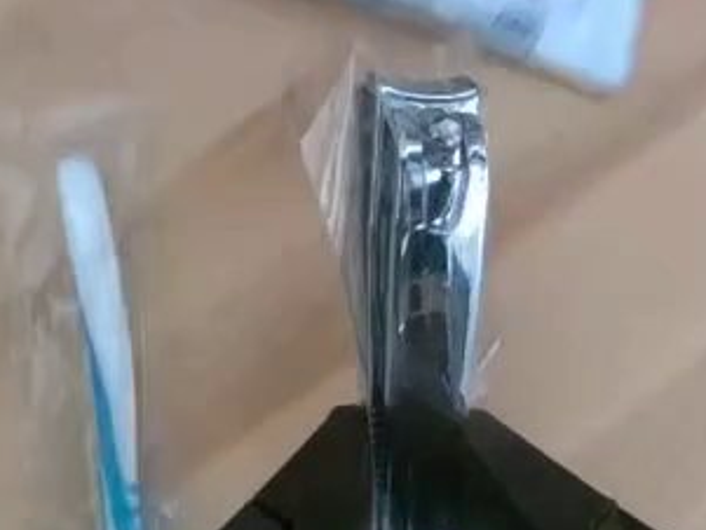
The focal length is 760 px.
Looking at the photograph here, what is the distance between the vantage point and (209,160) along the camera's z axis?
150 millimetres

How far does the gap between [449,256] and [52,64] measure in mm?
94

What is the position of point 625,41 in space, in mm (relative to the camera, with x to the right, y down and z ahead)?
(54, -44, 152)

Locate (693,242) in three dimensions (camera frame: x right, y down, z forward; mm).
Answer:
(69, -4, 153)

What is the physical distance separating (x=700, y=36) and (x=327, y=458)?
12.1cm

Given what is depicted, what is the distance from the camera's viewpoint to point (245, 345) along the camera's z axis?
0.15 meters

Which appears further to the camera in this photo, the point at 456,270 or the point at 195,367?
the point at 195,367

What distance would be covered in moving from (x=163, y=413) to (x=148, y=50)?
0.234 feet

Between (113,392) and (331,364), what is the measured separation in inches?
1.69

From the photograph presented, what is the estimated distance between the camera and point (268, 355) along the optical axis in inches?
5.91

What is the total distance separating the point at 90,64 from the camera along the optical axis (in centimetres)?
14.9

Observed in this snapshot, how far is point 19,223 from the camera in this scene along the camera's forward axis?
0.487 ft

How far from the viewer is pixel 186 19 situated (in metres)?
0.15

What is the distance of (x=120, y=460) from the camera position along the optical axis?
0.15 metres

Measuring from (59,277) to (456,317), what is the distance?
0.09 metres

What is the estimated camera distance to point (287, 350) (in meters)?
0.15

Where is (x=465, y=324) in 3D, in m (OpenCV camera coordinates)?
(0.015, 0.008, 0.103)

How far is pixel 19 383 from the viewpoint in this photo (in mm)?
148

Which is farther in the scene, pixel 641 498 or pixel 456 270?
pixel 641 498

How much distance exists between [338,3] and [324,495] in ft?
0.35

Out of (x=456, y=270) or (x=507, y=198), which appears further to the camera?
(x=507, y=198)
